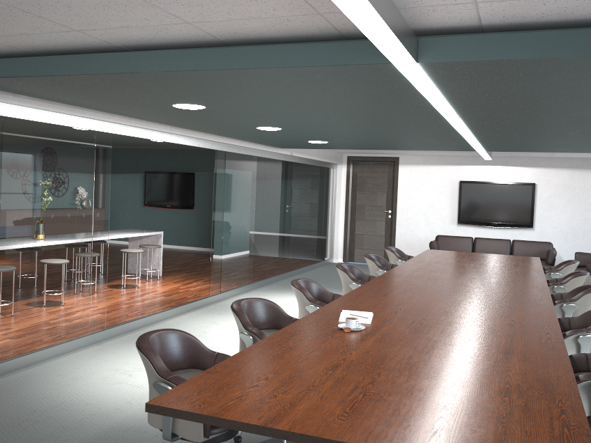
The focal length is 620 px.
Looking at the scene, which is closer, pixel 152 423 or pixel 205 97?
pixel 152 423

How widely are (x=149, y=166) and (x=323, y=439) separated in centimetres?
1273

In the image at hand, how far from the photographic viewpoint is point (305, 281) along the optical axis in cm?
472

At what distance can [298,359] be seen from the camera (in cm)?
268

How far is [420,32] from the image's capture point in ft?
9.41

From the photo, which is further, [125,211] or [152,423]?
[125,211]

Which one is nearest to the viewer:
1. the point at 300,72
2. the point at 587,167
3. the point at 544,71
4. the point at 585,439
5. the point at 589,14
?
the point at 585,439

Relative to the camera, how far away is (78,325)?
5.25 metres

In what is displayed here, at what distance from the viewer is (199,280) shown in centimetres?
935

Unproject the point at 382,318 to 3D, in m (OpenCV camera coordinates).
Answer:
(0.51, 0.57, 3.64)

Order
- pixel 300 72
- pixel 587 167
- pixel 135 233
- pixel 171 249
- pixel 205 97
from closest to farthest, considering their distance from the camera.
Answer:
pixel 300 72 → pixel 205 97 → pixel 135 233 → pixel 587 167 → pixel 171 249

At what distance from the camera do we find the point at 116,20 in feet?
9.28

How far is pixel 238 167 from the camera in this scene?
26.5 ft

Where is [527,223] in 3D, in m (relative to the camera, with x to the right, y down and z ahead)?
(4.15, 0.03, 11.20)

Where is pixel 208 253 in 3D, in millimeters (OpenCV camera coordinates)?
(-1866, 675, 13140)

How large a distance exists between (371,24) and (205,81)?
158cm

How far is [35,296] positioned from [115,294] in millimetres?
3114

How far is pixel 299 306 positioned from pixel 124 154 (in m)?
10.7

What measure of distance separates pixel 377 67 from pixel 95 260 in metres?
3.48

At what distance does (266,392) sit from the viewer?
2235 mm

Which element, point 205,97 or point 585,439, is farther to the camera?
point 205,97

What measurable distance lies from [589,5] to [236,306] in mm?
2320

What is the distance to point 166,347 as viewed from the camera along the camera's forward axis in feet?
9.36
